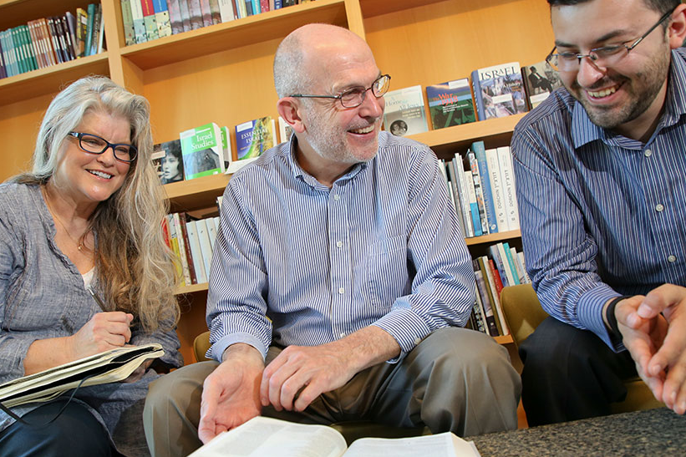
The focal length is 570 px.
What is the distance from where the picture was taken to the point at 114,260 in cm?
157

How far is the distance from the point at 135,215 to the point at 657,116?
1338mm

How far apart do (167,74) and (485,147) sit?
4.69ft

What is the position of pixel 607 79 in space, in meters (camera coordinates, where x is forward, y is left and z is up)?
(1.16, -0.53, 0.30)

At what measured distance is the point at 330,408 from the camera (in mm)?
1253

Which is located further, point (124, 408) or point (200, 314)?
point (200, 314)

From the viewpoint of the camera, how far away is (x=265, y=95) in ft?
8.17

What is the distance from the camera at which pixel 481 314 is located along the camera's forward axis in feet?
6.56

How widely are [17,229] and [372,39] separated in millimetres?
1576

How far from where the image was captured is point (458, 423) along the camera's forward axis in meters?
1.07

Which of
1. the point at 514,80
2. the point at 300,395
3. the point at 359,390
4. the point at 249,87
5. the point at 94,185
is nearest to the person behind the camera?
the point at 300,395

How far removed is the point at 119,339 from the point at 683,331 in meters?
1.13

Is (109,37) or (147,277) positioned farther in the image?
(109,37)

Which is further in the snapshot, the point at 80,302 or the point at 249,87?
the point at 249,87

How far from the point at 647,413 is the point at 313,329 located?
756 millimetres

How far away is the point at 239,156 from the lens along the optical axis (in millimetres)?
2337

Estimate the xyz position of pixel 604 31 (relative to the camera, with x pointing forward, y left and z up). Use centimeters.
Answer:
(111, -51, 38)

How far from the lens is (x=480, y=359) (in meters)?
1.07

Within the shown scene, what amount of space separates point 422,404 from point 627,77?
2.53 ft

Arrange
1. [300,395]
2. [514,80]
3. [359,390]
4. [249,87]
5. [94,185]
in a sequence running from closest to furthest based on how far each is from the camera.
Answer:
[300,395] → [359,390] → [94,185] → [514,80] → [249,87]

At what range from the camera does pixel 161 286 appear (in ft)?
5.17

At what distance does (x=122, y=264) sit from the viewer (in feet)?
5.16

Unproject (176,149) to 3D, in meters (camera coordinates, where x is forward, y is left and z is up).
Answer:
(2.34, 0.67, 0.32)
